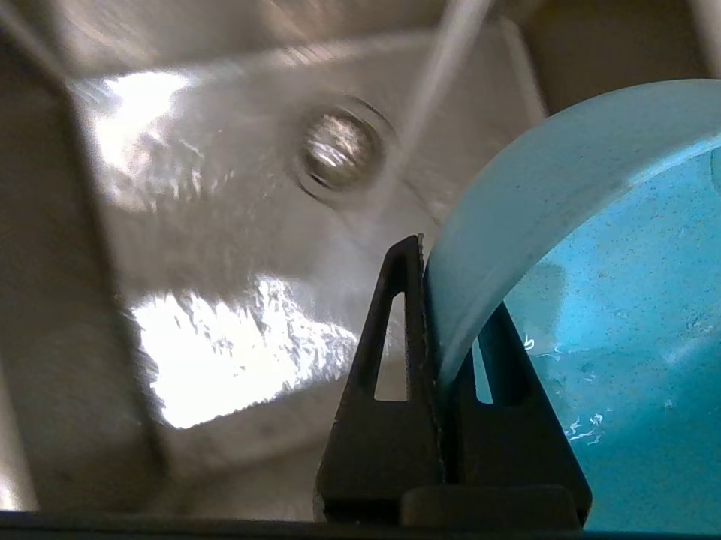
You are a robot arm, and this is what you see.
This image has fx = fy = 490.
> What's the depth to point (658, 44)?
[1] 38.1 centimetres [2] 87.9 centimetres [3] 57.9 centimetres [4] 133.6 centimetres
1
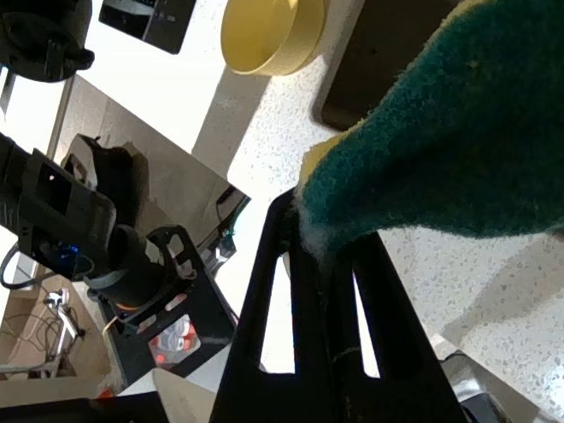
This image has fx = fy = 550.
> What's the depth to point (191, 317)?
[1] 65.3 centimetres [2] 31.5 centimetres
1
